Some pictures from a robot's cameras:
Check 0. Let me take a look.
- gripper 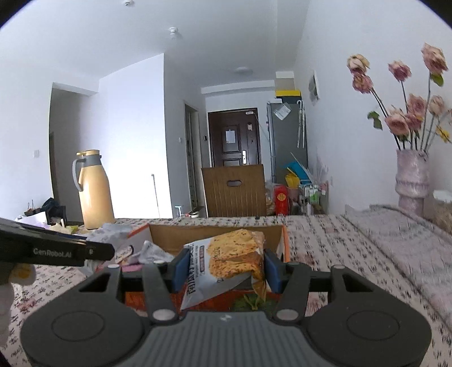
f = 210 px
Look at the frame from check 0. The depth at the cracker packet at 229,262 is 0.12m.
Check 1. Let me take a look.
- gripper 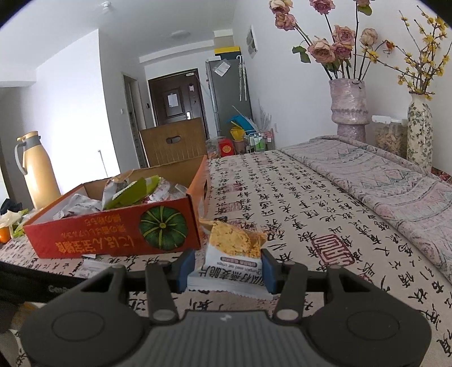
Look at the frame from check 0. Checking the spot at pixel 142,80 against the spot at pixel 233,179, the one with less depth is the spot at pixel 233,179.
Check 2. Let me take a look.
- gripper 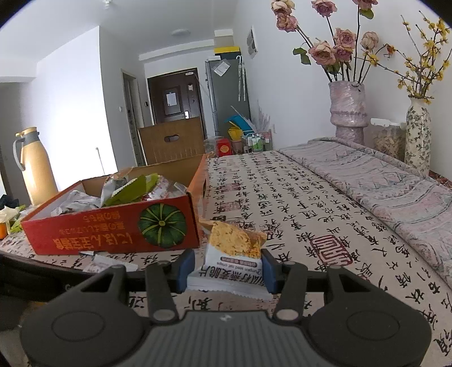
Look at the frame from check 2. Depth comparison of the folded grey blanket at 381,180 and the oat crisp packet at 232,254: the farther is the folded grey blanket.
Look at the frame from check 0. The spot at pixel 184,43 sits 2.27m from the camera.
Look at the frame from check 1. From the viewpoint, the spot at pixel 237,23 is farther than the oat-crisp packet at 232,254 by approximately 2.06m.
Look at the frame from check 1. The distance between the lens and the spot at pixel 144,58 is 3.51m.
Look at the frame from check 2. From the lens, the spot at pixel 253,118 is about 2.73m away.
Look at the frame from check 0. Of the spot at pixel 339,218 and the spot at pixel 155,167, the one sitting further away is the spot at pixel 155,167.
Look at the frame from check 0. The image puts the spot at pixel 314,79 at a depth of 1.86m.
